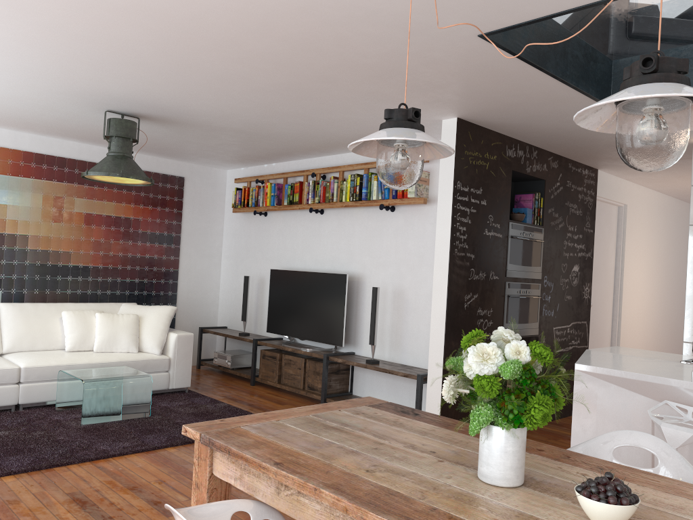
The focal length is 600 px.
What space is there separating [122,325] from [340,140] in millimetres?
2685

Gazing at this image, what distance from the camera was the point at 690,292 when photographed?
15.3 ft

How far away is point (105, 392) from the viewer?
4646 millimetres

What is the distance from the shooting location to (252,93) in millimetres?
4190

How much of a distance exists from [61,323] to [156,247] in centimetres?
173

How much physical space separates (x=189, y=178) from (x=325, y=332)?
2.83 metres

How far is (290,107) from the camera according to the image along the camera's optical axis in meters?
4.51

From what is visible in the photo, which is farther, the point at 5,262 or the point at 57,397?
the point at 5,262

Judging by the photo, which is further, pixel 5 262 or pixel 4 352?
pixel 5 262

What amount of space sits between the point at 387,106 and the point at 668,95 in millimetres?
3121

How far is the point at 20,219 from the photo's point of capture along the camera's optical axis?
6.09m

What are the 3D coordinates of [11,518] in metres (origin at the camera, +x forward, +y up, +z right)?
(2.94, -1.27, -1.64)

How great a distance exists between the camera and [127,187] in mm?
6844

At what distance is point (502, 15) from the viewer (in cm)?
272

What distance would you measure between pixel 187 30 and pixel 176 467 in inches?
103

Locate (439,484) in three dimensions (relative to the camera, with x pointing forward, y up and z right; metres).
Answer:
(1.68, -0.63, 0.26)

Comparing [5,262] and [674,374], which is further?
[5,262]

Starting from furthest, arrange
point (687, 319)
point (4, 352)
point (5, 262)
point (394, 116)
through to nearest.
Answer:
point (5, 262)
point (4, 352)
point (687, 319)
point (394, 116)

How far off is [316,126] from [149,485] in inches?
120

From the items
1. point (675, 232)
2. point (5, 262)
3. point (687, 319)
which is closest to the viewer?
point (687, 319)

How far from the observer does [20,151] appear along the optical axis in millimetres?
6068

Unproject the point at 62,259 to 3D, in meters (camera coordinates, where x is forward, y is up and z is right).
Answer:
(6.38, 0.00, -3.02)

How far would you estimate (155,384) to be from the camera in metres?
5.62
